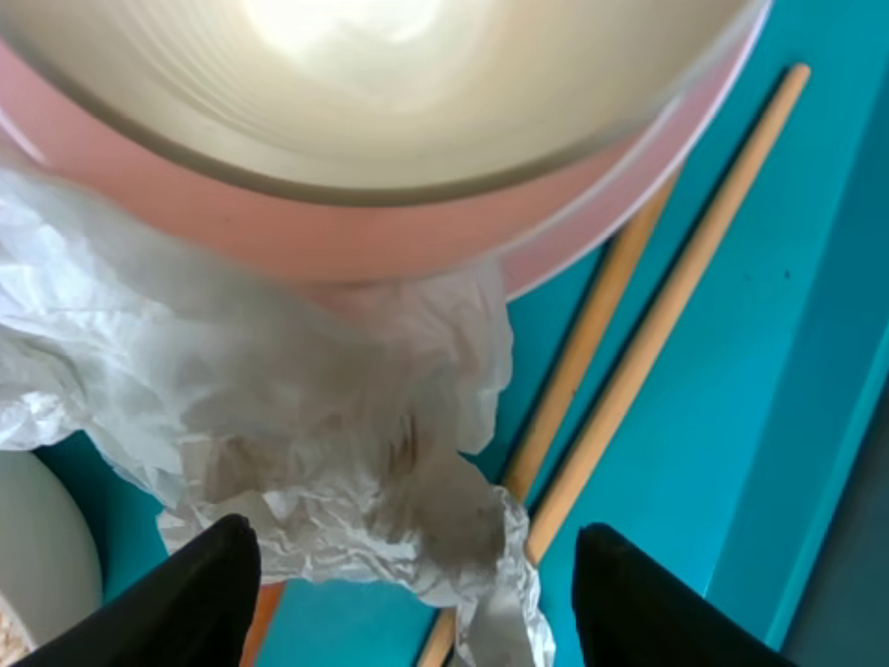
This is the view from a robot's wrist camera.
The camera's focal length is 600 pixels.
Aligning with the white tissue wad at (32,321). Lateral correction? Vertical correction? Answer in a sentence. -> Shift 6.0 centimetres left and 3.3 centimetres up.
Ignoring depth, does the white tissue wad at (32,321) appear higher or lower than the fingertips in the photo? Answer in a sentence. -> In the photo, the white tissue wad at (32,321) appears higher than the fingertips.
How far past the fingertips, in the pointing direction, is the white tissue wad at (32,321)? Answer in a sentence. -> It's 1.5 centimetres.
